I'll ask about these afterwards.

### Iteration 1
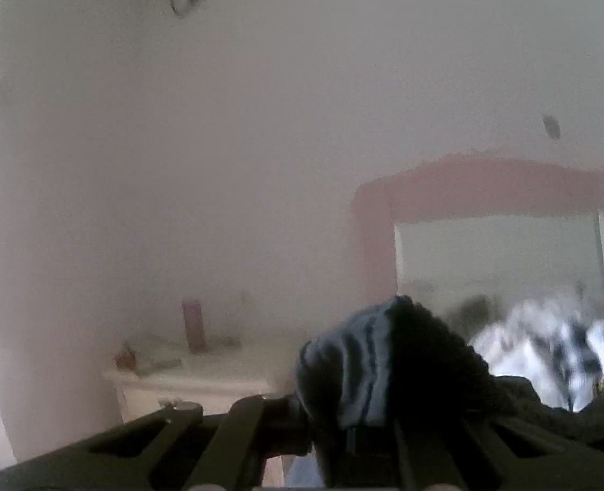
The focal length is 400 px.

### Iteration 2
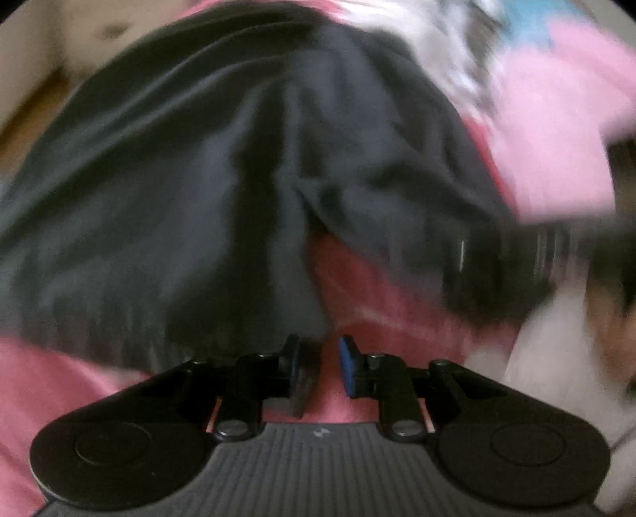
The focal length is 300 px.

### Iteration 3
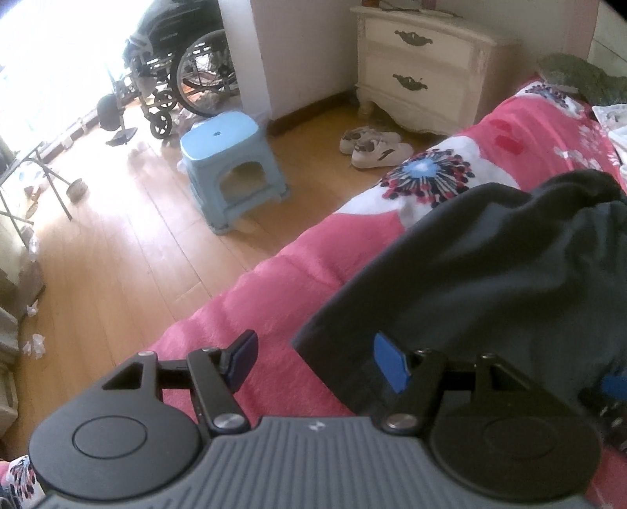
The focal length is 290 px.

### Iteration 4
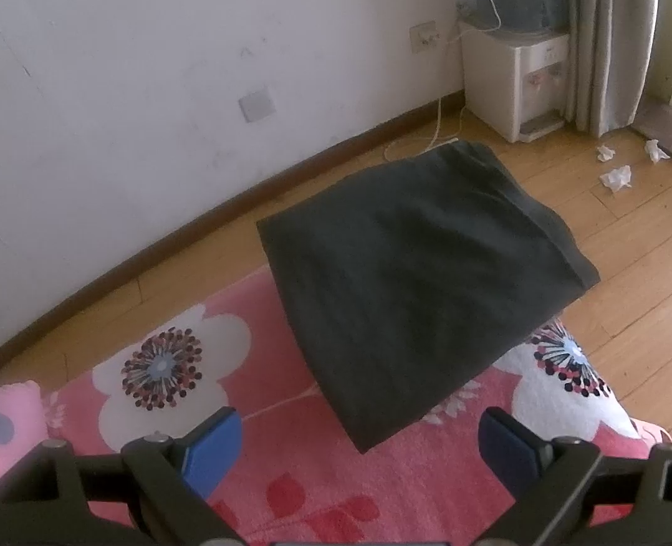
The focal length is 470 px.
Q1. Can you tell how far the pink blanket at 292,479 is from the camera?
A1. 467 millimetres

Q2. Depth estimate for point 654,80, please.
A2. 1256 millimetres

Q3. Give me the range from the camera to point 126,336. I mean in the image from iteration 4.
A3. 1185 millimetres

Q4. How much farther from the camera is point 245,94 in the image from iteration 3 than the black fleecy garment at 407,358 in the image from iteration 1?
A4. 1099 millimetres

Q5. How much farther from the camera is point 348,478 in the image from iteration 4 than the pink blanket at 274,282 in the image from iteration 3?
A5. 204 millimetres

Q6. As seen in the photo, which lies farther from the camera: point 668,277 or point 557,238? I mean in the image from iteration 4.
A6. Point 668,277

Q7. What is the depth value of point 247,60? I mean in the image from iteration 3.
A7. 989 millimetres

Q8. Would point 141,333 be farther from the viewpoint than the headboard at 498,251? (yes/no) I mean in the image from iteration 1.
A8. Yes

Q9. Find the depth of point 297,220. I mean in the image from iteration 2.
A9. 207 millimetres

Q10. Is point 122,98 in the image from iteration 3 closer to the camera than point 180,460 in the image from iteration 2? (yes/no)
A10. No

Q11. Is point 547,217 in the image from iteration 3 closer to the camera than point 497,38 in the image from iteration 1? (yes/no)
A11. Yes

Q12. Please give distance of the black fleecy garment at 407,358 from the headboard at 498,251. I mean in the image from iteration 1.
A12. 1066 millimetres

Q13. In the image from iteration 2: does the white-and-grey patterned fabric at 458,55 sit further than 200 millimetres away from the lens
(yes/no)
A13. Yes

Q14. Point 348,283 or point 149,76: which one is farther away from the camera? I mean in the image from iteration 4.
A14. Point 149,76

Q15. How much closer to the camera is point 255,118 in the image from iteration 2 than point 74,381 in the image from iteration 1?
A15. 882 millimetres

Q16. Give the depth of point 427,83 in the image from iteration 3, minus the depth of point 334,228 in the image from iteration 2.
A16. 630 millimetres

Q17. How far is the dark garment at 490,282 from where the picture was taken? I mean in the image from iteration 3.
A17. 208 millimetres

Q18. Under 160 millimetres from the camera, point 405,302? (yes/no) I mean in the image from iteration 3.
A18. No

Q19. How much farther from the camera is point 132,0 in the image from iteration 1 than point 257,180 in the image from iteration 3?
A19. 568 millimetres

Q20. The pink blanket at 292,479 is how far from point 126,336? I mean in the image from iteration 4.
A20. 895 millimetres

